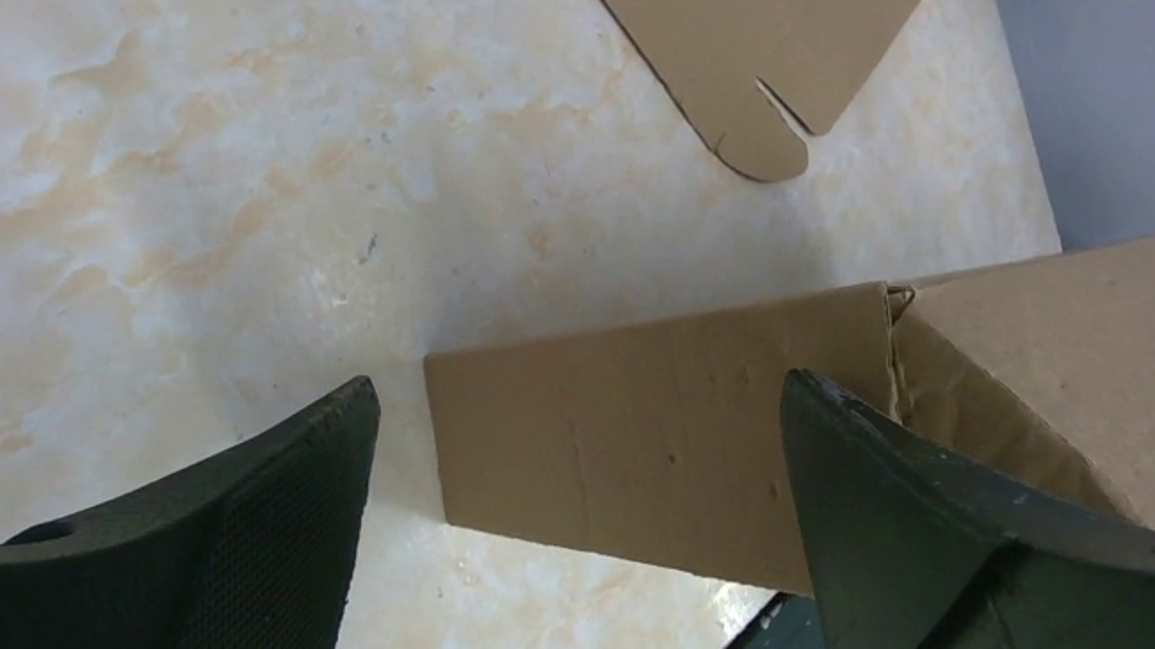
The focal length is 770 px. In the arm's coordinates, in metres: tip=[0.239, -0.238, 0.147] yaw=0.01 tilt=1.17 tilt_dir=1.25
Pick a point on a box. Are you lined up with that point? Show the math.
Box: pixel (1113, 370)
Spot straight below the gripper: (334, 411)
Offset right in the image ~ 0.090 m
Offset up in the image ~ 0.004 m
Image right, in the arm's axes = (cos(yaw), sin(yaw)) = (cos(0.01), sin(0.01)) = (1.000, 0.010)
Image up, in the arm's axes = (-sin(yaw), cos(yaw)) = (-0.010, 1.000)
Move = offset right * image right + offset up * image up = 0.090 * (1.000, 0.010) + 0.004 * (-0.010, 1.000) = (0.090, 0.005) m
New position = tip + move = (0.239, -0.238) + (0.090, 0.005) = (0.329, -0.233) m
Length of the move = sqrt(0.090**2 + 0.005**2) = 0.090 m
Lined up (within 0.02 m)? 0.090 >= 0.02, so no
